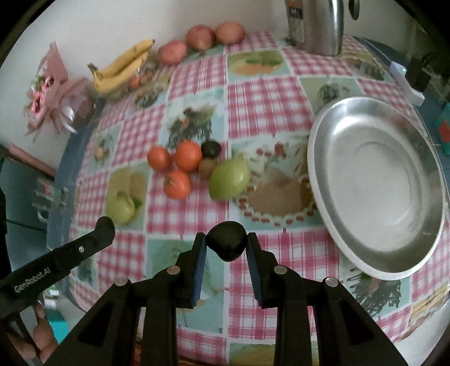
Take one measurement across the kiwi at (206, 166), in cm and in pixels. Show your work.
True size ≈ 2.5 cm
Edge pixels: (200, 177), (211, 159)
Size in pixels = √((211 − 200)² + (177 − 159)²) = 21 px
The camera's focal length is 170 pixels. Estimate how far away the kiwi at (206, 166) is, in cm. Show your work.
Distance = focal length × true size / size in pixels = 170 × 2.5 / 21 = 20.2 cm
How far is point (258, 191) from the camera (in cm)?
19.7
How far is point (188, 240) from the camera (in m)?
0.204
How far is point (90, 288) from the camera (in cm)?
23.0
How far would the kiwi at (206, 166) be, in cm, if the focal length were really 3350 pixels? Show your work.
Distance = focal length × true size / size in pixels = 3350 × 2.5 / 21 = 398.8 cm
